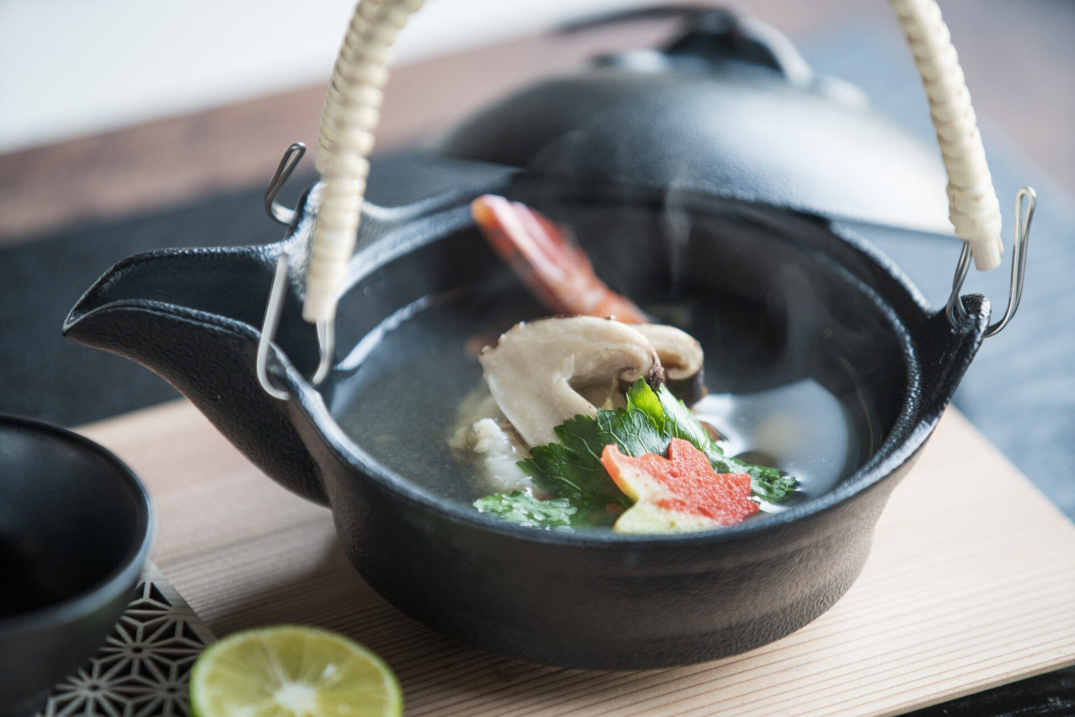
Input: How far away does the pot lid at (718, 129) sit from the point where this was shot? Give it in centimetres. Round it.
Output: 39
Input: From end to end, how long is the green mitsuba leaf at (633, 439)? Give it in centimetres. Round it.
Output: 7
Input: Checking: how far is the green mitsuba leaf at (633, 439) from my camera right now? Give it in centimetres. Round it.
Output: 32
